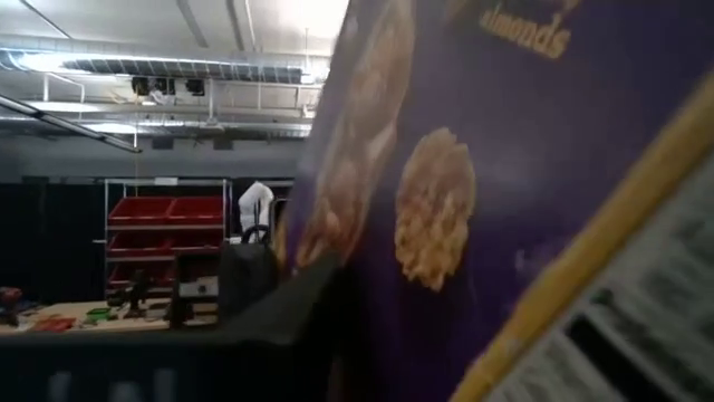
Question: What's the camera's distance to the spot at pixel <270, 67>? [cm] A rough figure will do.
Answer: 441 cm

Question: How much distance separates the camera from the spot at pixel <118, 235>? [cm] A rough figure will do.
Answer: 375 cm

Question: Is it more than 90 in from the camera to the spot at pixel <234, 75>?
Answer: yes

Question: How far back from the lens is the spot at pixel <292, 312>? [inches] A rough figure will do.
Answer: 3 in

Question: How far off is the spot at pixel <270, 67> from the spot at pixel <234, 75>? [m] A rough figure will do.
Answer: 0.45 m

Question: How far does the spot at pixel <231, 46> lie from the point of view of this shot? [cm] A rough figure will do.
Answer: 425 cm

